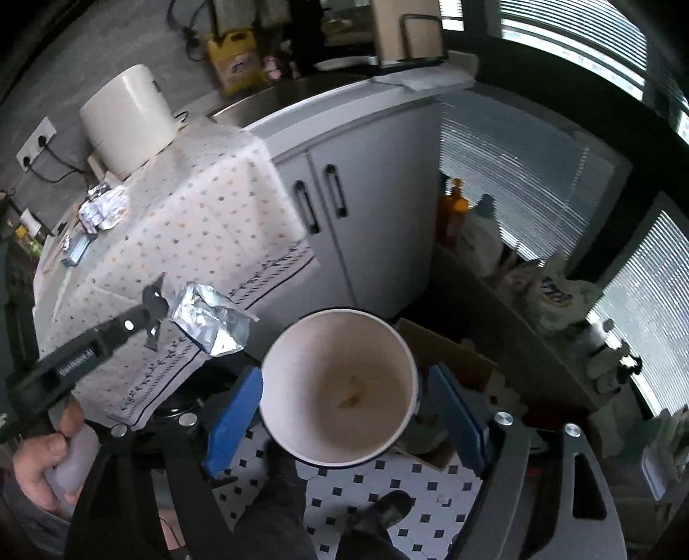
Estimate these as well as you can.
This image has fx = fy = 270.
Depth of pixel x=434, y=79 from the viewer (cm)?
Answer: ~36.4 cm
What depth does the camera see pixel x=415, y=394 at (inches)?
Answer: ~12.6 in
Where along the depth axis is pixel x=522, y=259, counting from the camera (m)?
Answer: ~0.633 m
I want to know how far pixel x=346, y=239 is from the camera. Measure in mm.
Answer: ~574 mm
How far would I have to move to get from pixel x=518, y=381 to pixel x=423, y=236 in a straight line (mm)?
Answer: ~660 mm
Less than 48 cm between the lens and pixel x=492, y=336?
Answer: no
